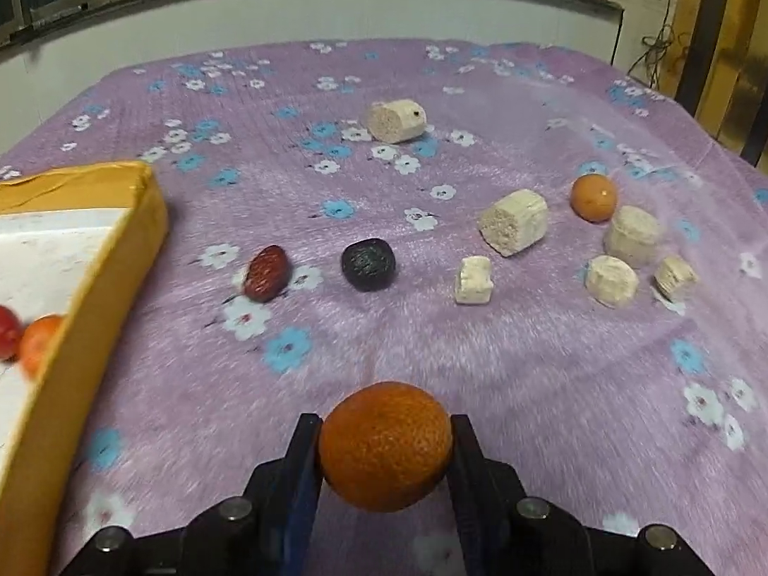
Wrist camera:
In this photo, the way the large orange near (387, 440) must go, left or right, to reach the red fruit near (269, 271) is left.
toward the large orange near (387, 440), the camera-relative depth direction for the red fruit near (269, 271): closer
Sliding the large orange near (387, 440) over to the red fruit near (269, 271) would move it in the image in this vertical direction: up.
